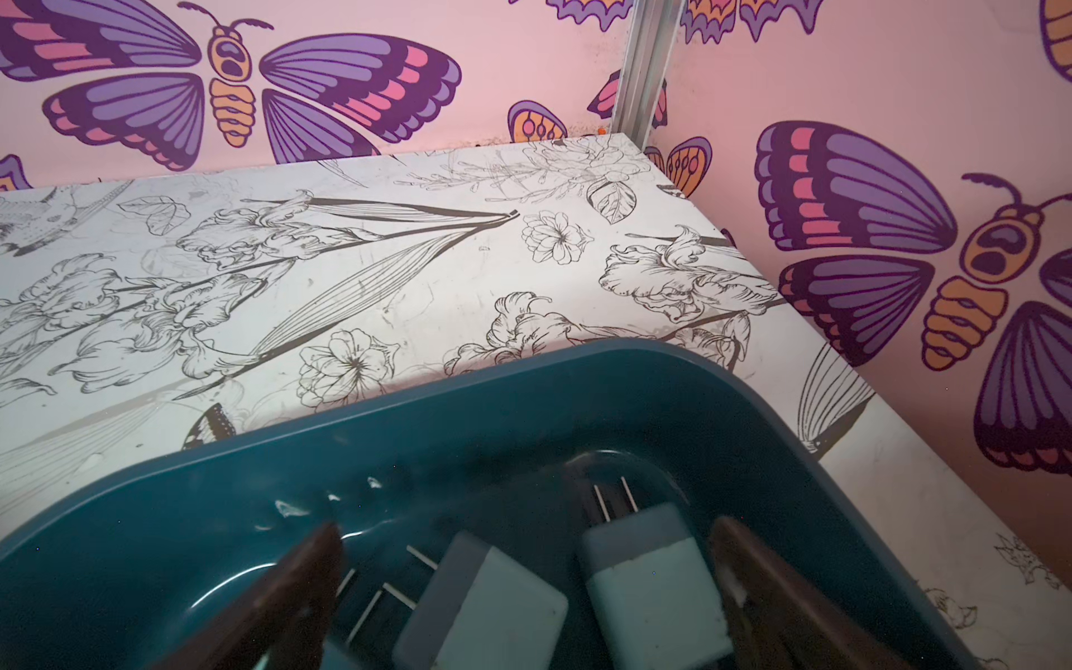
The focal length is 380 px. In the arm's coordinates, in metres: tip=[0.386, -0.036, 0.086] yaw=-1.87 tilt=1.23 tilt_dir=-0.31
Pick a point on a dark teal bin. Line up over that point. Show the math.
Dark teal bin: at (474, 452)
Where the gripper would land: (525, 592)
Offset right in the picture ≈ -0.023 m
Offset up in the picture ≈ 0.047 m
Picture right, in the arm's axes = (cos(yaw), sin(yaw)) = (cos(-1.87), sin(-1.87)) = (-0.295, -0.956)
Picture up, in the arm's axes = (-sin(yaw), cos(yaw)) = (0.956, -0.295)
Move = offset right × picture right + offset up × picture up = -0.023 × (-0.295, -0.956) + 0.047 × (0.956, -0.295) = (0.052, 0.008) m
Target = tip + move = (0.386, -0.036) + (0.052, 0.008) = (0.438, -0.028) m
Distance to move = √(0.052² + 0.008²) = 0.053 m
Lined up to begin with (within 0.02 m)? 0.053 ≥ 0.02, so no
